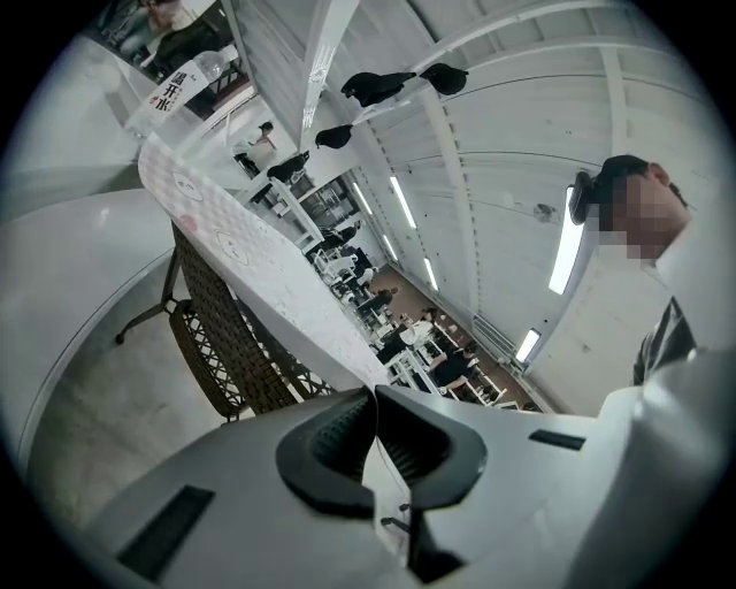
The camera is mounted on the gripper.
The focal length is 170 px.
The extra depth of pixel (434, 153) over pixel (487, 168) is one foot.
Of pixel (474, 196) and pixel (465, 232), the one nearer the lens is pixel (474, 196).
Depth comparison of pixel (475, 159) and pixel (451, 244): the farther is pixel (451, 244).
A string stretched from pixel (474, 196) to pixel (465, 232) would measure two feet.
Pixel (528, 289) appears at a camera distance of seven feet.
